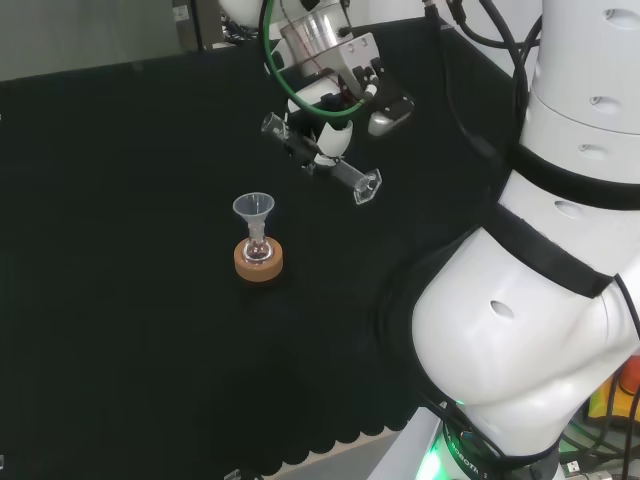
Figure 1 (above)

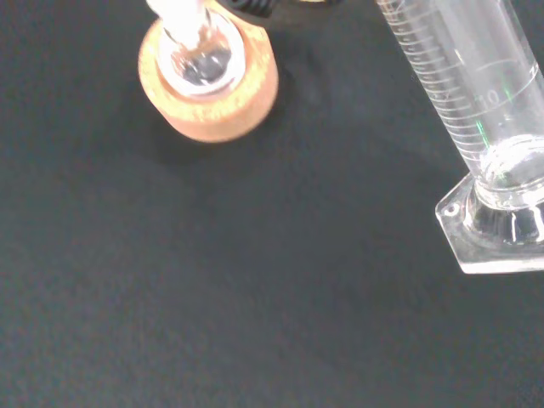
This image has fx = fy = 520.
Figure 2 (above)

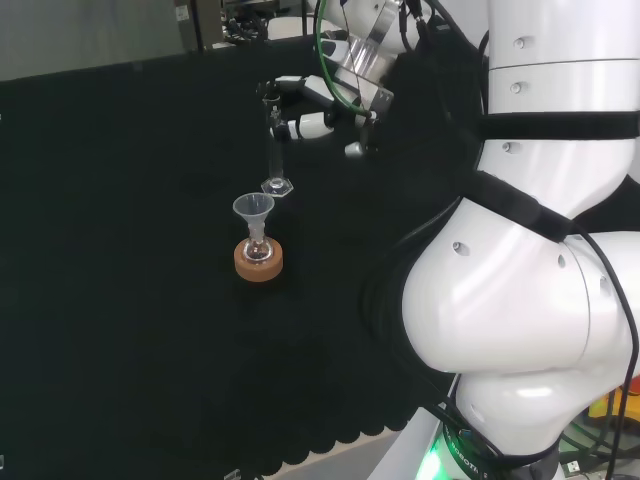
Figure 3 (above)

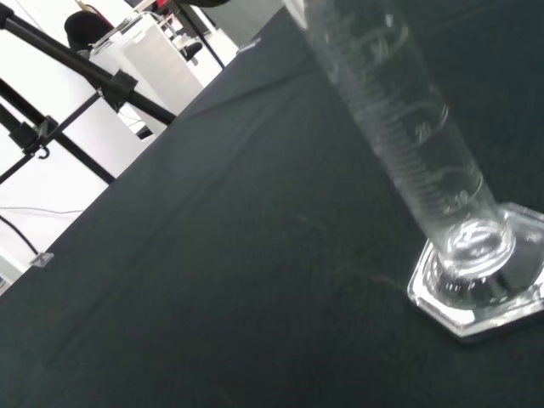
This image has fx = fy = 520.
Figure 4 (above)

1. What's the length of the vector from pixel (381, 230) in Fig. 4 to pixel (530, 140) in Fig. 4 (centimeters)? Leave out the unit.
8.2
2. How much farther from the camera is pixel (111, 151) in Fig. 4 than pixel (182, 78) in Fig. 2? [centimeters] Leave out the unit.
204.3
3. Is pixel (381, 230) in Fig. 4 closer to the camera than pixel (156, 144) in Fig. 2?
Yep.
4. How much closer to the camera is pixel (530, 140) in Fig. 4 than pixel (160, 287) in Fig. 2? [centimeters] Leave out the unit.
5.7
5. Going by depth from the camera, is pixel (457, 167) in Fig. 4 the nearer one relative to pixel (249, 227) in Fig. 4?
Yep.
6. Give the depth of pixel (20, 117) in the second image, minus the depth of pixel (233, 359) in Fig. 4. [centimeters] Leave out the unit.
9.0
